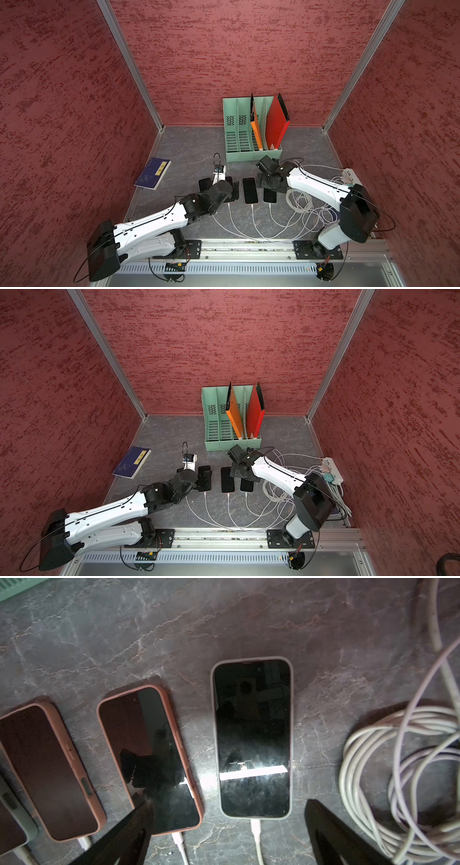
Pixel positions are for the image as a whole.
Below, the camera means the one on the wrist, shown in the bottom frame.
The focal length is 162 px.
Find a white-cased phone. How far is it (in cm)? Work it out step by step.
Position in the image: (253, 737)
Endpoints: (251, 657), (253, 818)
Apparent size = √((253 − 251)² + (818 − 657)²) = 161 px
True size ≈ 14.9 cm
Depth = focal length × true size / apparent size = 162 × 14.9 / 161 = 15.0 cm
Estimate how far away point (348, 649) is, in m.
0.145
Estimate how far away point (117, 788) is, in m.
0.188
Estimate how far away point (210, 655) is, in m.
0.156
